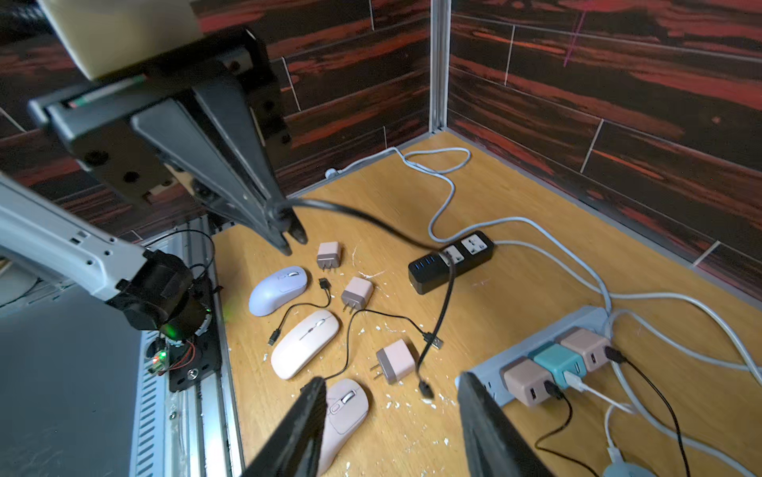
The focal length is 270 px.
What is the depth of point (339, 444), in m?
0.32
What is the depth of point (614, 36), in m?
0.41
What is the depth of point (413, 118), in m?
0.84
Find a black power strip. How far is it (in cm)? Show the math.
Pixel: (472, 251)
Opposite edges: (410, 281), (491, 240)
Size in pixels = √((491 − 410)² + (281 − 240)²) = 91 px
Real size ≈ 16.4 cm
Depth = focal length × real size ÷ size in pixels = 270 × 16.4 ÷ 91 = 48.7 cm
